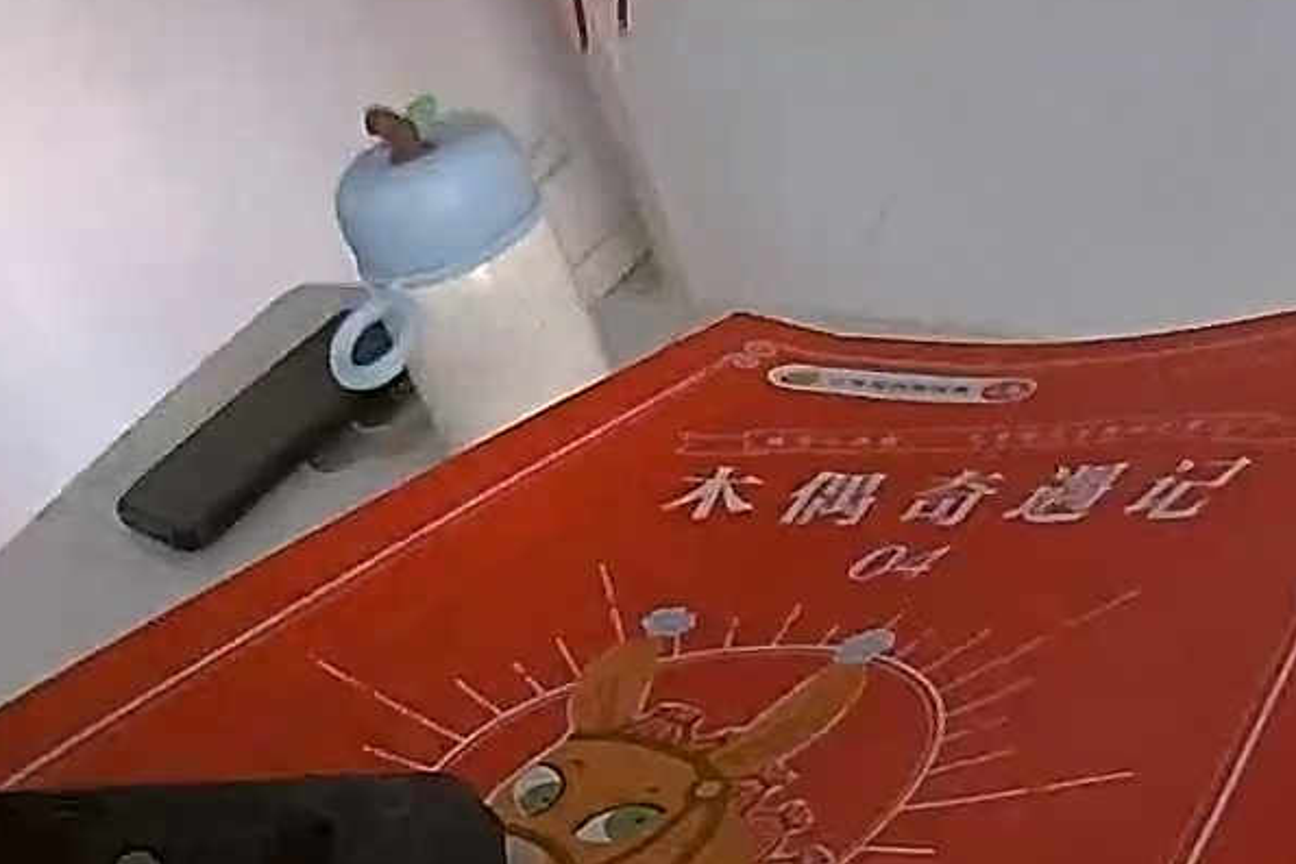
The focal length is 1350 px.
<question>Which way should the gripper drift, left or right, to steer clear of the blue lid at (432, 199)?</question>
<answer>right</answer>
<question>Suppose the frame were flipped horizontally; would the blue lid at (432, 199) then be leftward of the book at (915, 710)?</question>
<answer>no</answer>
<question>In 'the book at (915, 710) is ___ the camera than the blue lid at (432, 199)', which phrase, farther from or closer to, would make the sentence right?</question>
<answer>closer to</answer>
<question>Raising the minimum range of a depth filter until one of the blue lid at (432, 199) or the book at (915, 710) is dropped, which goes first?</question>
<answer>the book</answer>
